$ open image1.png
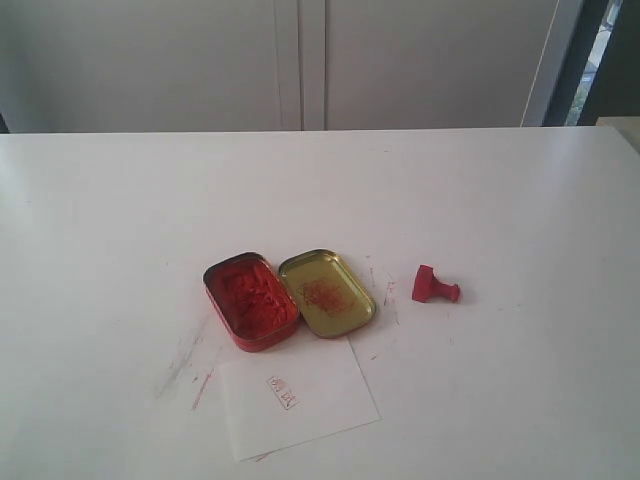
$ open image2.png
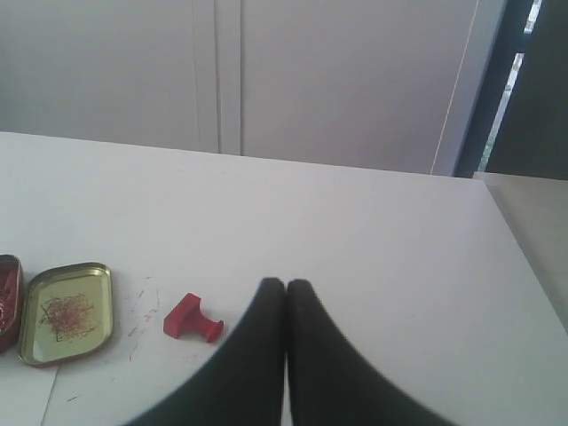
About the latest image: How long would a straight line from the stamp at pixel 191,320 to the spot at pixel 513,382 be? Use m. 0.319
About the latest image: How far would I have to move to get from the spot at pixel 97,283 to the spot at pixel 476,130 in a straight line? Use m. 0.891
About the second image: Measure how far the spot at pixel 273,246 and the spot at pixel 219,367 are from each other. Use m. 0.502
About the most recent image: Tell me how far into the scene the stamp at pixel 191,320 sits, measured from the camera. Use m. 0.447
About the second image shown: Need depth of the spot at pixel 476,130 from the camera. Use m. 1.036
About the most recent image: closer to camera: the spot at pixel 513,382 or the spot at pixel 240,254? spot at pixel 513,382
